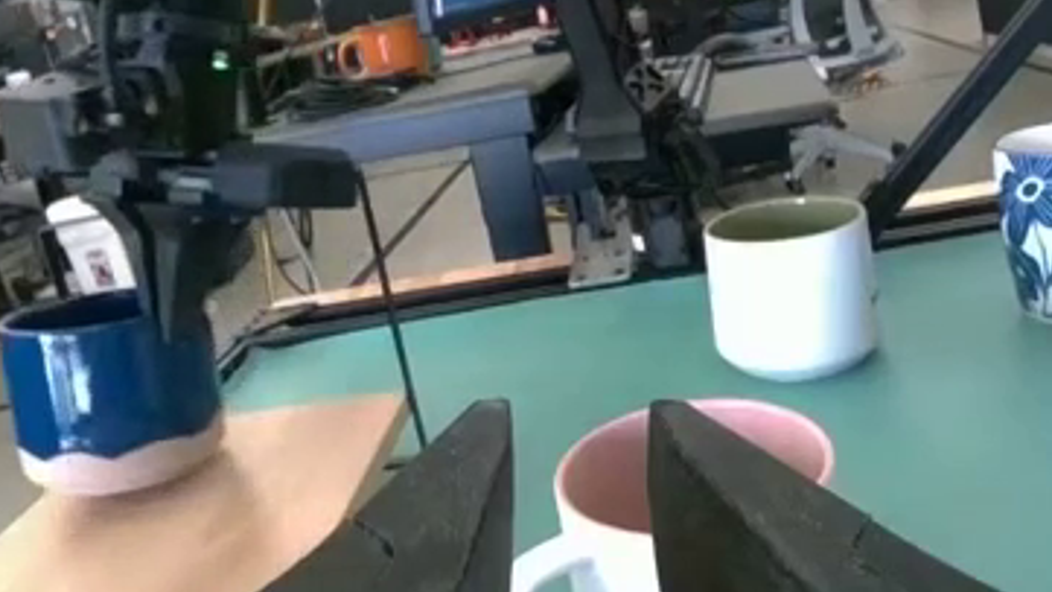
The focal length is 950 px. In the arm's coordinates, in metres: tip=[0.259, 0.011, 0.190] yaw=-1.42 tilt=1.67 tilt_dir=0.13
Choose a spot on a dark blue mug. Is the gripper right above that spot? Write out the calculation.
Dark blue mug: pixel (112, 383)
Going straight down, the gripper lands: below the image
Gap right in the image ≈ -0.229 m
Gap up in the image ≈ 0.354 m
Image right, in the arm's axes = (cos(yaw), sin(yaw)) = (cos(-1.42), sin(-1.42)) = (0.150, -0.989)
Image up, in the arm's axes = (-sin(yaw), cos(yaw)) = (0.989, 0.150)
Move = gap right × image right + gap up × image up = -0.229 × (0.150, -0.989) + 0.354 × (0.989, 0.150) = (0.316, 0.280) m
Goal = tip + move = (0.259, 0.011) + (0.316, 0.280) = (0.575, 0.291) m
Distance to move = √(0.316² + 0.280²) = 0.422 m
Lined up (within 0.02 m)? 0.422 ≥ 0.02, so no
